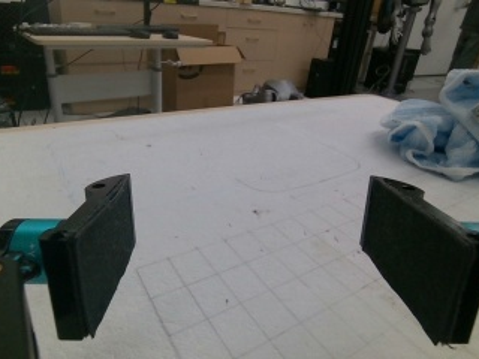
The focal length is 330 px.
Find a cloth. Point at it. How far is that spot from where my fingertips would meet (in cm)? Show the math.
Where the fingertips would meet: pixel (244, 201), depth ≈ 11.4 cm
Cloth: pixel (454, 147), depth ≈ 32.7 cm
Forward = object depth - fingertip depth = 32.7 - 11.4 = 21.3 cm
Right of the fingertips ≈ 23.1 cm
Down from the fingertips ≈ -4.0 cm
Total distance = √(forward² + right² + down²) = √(21.3² + 23.1² + (-4.0)²) = 31.7 cm
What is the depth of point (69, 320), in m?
0.068
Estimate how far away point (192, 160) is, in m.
0.316
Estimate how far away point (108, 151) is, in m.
0.323
